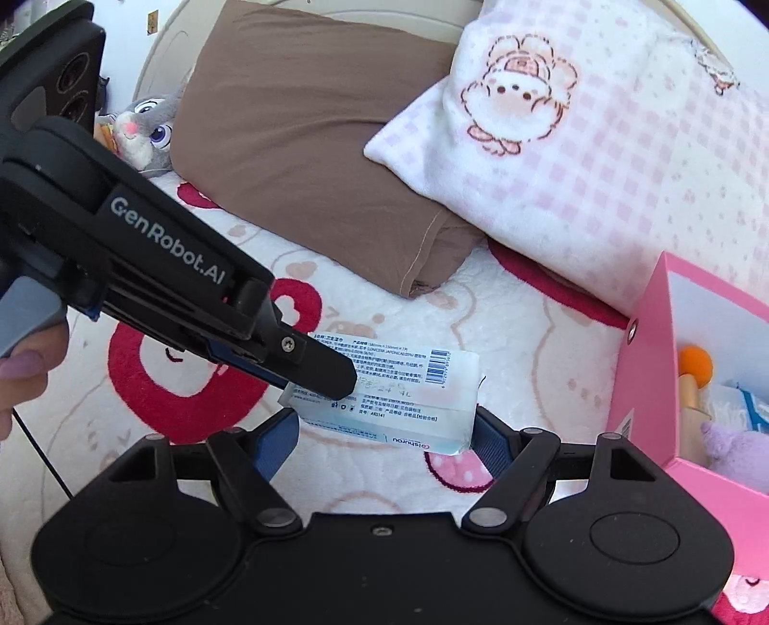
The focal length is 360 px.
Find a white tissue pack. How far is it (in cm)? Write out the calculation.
Location: (415, 398)
Endpoints: (372, 440), (388, 344)
Span in pixels = sqrt((388 - 372)**2 + (440 - 344)**2) = 97 px
True span ~ 3.7 cm
Distance = focal length * true span / span in pixels = 360 * 3.7 / 97 = 13.7 cm
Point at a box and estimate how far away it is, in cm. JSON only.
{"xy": [685, 306], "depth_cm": 23.7}
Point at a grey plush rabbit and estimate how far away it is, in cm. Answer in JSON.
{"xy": [140, 131], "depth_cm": 51.9}
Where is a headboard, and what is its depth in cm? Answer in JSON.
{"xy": [439, 27], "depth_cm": 38.3}
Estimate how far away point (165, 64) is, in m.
0.616
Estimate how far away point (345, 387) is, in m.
0.124
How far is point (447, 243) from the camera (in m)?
0.353
